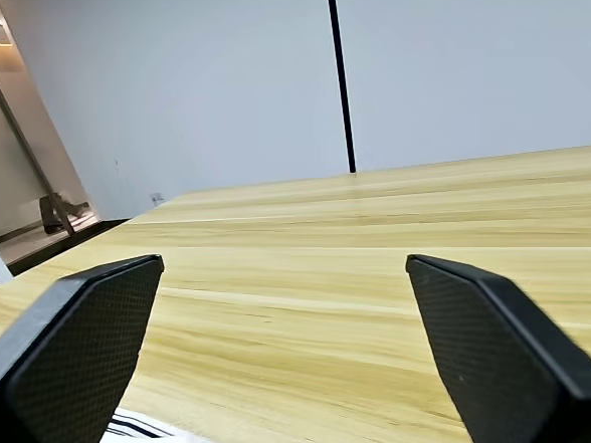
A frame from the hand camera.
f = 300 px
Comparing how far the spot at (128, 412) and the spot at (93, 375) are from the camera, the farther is the spot at (128, 412).
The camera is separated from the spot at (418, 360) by 230mm.
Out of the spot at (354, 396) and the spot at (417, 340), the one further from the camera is the spot at (417, 340).
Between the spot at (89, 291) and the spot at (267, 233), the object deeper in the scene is the spot at (267, 233).
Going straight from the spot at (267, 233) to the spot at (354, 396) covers 355mm.
